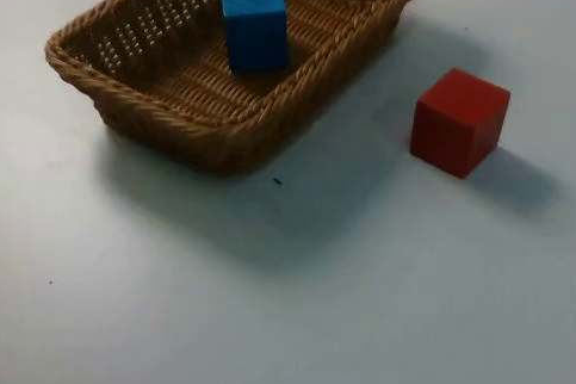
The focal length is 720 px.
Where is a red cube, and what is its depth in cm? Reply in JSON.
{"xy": [459, 121], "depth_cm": 51.3}
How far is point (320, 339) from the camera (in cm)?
46.5
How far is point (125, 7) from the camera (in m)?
0.595
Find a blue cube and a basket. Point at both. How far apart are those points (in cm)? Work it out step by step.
Blue cube: pixel (254, 25), depth ≈ 58.2 cm
Basket: pixel (199, 128), depth ≈ 48.5 cm
Offset across the image ≈ 10.9 cm
Depth offset = 58.2 - 48.5 = 9.7 cm
Distance = sqrt(offset across the image^2 + depth offset^2) = sqrt(10.9^2 + 9.7^2) = 14.6 cm
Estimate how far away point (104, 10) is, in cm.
58.4
